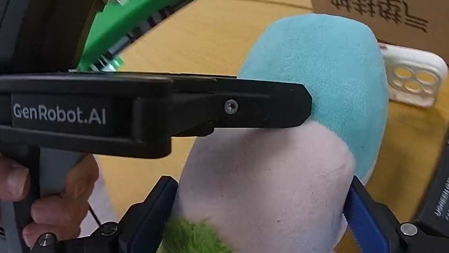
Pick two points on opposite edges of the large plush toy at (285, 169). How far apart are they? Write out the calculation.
Physical size ≈ 7.1 cm
Edges: (193, 145), (349, 187)
Size in the image = √((349 − 193)² + (187 − 145)²) = 162 px
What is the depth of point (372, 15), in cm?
26.4
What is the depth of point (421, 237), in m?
0.063
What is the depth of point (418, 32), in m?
0.229
